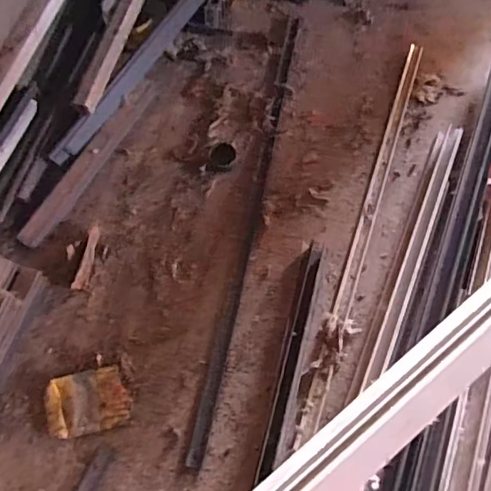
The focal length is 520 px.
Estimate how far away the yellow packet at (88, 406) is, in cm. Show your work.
Endpoints: (46, 416), (131, 396)
Actual size ≈ 9.9 cm
Size in the image = √((131 − 46)² + (416 − 396)²) = 87 px
Depth = focal length × actual size ÷ size in the image = 520 × 9.9 ÷ 87 = 59.2 cm
